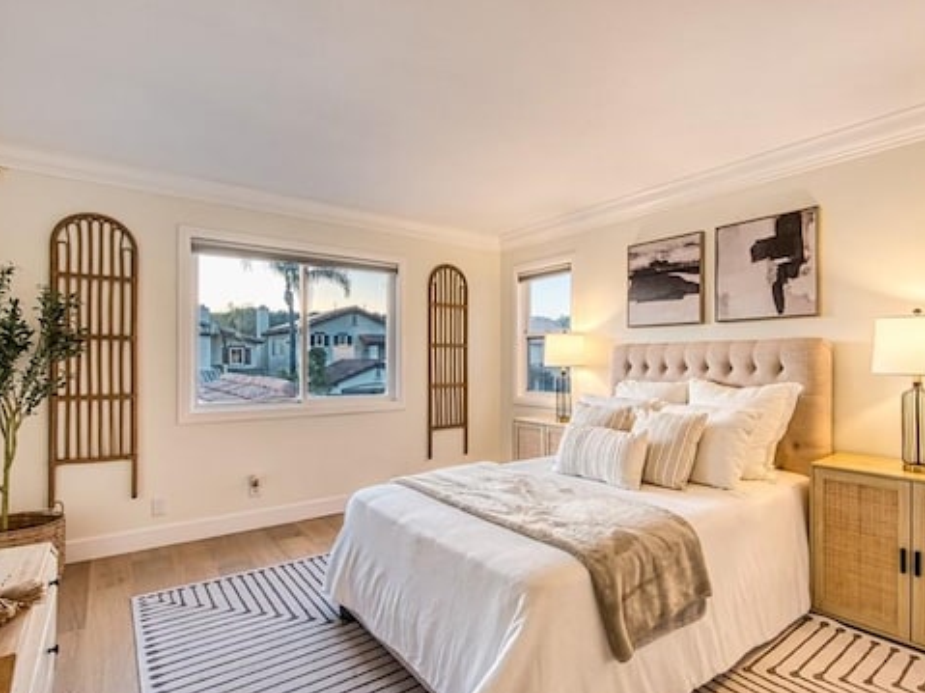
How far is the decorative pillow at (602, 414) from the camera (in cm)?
305.5
